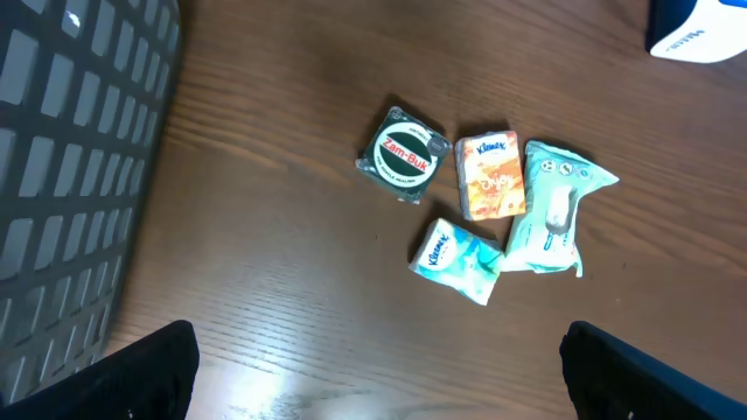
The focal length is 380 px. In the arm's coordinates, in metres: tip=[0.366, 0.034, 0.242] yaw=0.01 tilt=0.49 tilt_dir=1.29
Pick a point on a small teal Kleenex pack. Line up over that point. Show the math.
Small teal Kleenex pack: pixel (459, 259)
Spot straight below the gripper: (332, 252)
Gap right in the image: about 0.106 m
Gap up in the image: about -0.003 m
Image right, in the arm's axes = (cos(yaw), sin(yaw)) = (cos(0.01), sin(0.01)) = (1.000, 0.010)
Image up, in the arm's axes = (-sin(yaw), cos(yaw)) = (-0.010, 1.000)
Move = gap right * image right + gap up * image up = 0.106 * (1.000, 0.010) + (-0.003) * (-0.010, 1.000) = (0.106, -0.002) m
Goal = tip + move = (0.366, 0.034) + (0.106, -0.002) = (0.472, 0.032) m
Distance to move = sqrt(0.106^2 + (-0.002)^2) = 0.106 m
Lined up before the move (within 0.02 m)? 0.106 >= 0.02, so no
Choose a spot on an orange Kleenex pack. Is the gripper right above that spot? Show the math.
Orange Kleenex pack: pixel (490, 175)
Spot straight below the gripper: (332, 252)
Gap right in the image: about 0.135 m
Gap up in the image: about 0.070 m
Image right, in the arm's axes = (cos(yaw), sin(yaw)) = (cos(0.01), sin(0.01)) = (1.000, 0.010)
Image up, in the arm's axes = (-sin(yaw), cos(yaw)) = (-0.010, 1.000)
Move = gap right * image right + gap up * image up = 0.135 * (1.000, 0.010) + 0.070 * (-0.010, 1.000) = (0.134, 0.071) m
Goal = tip + move = (0.366, 0.034) + (0.134, 0.071) = (0.500, 0.105) m
Distance to move = sqrt(0.134^2 + 0.071^2) = 0.152 m
Lined up (within 0.02 m)? 0.152 >= 0.02, so no
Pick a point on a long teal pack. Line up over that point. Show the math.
Long teal pack: pixel (554, 210)
Spot straight below the gripper: (332, 252)
Gap right in the image: about 0.192 m
Gap up in the image: about 0.040 m
Image right, in the arm's axes = (cos(yaw), sin(yaw)) = (cos(0.01), sin(0.01)) = (1.000, 0.010)
Image up, in the arm's axes = (-sin(yaw), cos(yaw)) = (-0.010, 1.000)
Move = gap right * image right + gap up * image up = 0.192 * (1.000, 0.010) + 0.040 * (-0.010, 1.000) = (0.192, 0.042) m
Goal = tip + move = (0.366, 0.034) + (0.192, 0.042) = (0.558, 0.076) m
Distance to move = sqrt(0.192^2 + 0.042^2) = 0.197 m
Lined up before the move (within 0.02 m)? 0.197 >= 0.02, so no
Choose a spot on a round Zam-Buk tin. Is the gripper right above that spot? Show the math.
Round Zam-Buk tin: pixel (404, 156)
Spot straight below the gripper: (332, 252)
Gap right in the image: about 0.059 m
Gap up in the image: about 0.083 m
Image right, in the arm's axes = (cos(yaw), sin(yaw)) = (cos(0.01), sin(0.01)) = (1.000, 0.010)
Image up, in the arm's axes = (-sin(yaw), cos(yaw)) = (-0.010, 1.000)
Move = gap right * image right + gap up * image up = 0.059 * (1.000, 0.010) + 0.083 * (-0.010, 1.000) = (0.058, 0.084) m
Goal = tip + move = (0.366, 0.034) + (0.058, 0.084) = (0.424, 0.118) m
Distance to move = sqrt(0.058^2 + 0.084^2) = 0.102 m
Lined up (within 0.02 m)? 0.102 >= 0.02, so no
